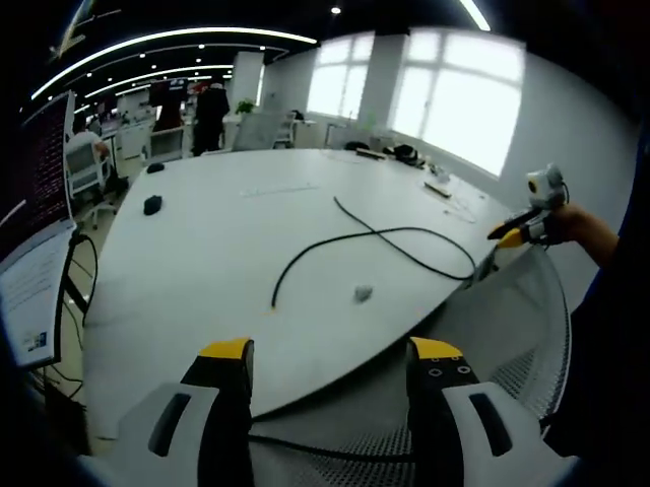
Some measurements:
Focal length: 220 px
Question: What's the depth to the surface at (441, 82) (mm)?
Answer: Approx. 1757 mm

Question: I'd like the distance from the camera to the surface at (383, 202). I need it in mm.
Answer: Approx. 755 mm

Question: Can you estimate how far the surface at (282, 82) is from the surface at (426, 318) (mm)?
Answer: Approx. 5429 mm

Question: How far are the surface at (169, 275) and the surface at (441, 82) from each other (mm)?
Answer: Approx. 2962 mm

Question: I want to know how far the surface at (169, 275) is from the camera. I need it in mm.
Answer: Approx. 325 mm

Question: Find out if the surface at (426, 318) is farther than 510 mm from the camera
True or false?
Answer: False

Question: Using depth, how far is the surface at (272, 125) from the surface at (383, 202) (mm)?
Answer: Approx. 1173 mm

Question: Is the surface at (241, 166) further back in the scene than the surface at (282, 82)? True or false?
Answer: False

